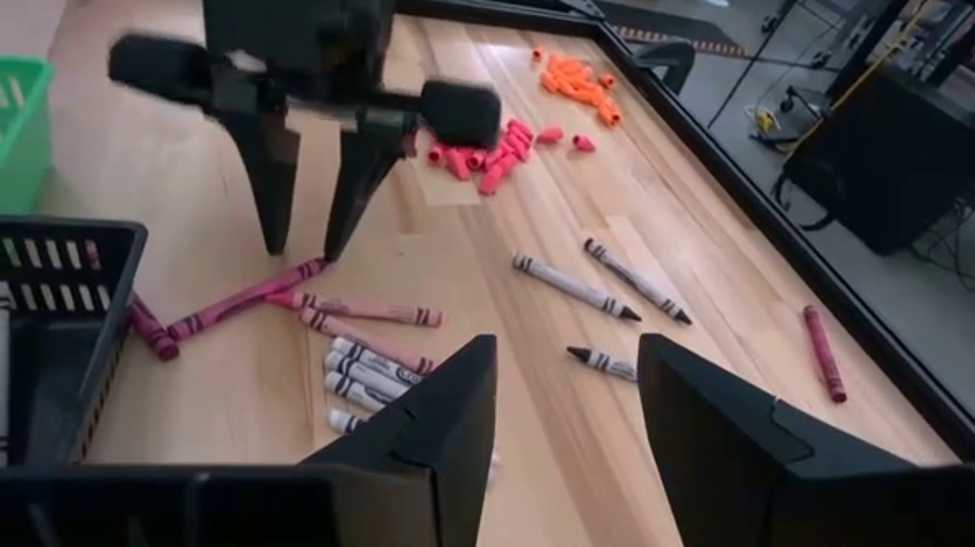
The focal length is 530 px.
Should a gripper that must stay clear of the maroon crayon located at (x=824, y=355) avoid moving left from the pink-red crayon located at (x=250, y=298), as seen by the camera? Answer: No
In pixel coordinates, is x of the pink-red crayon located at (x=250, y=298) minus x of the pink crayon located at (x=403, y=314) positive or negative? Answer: Negative
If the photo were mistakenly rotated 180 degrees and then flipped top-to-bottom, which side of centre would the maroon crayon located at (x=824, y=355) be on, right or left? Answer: Left
